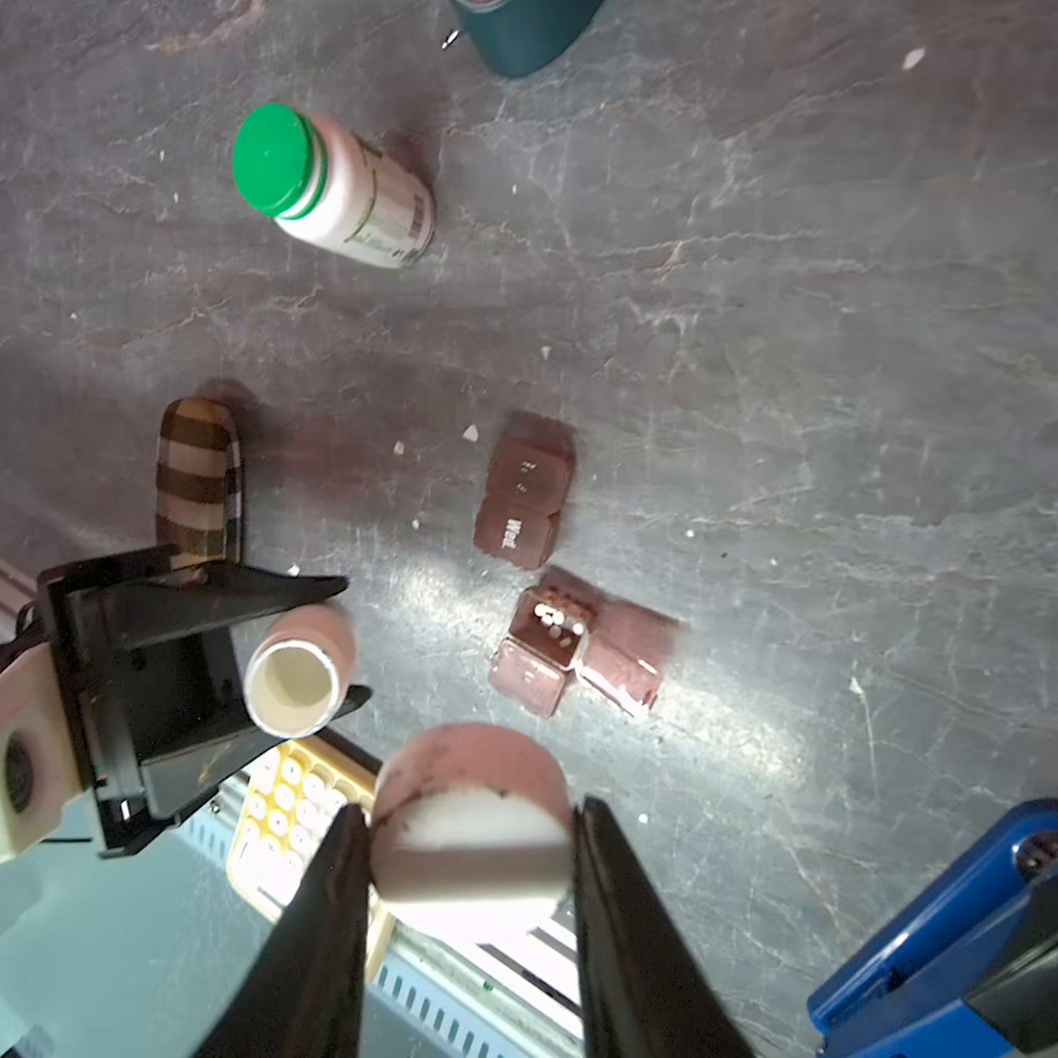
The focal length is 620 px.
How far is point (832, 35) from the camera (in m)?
0.258
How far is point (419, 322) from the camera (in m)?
0.357
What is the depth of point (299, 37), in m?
0.368
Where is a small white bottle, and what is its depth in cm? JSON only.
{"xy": [315, 178], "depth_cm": 25.9}
